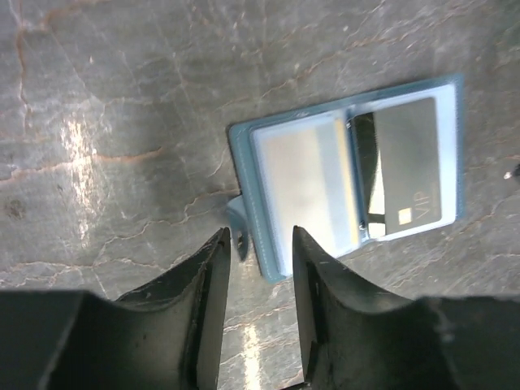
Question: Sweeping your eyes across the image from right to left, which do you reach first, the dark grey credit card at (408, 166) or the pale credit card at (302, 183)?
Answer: the dark grey credit card

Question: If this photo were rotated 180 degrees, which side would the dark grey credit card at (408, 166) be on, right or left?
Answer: left

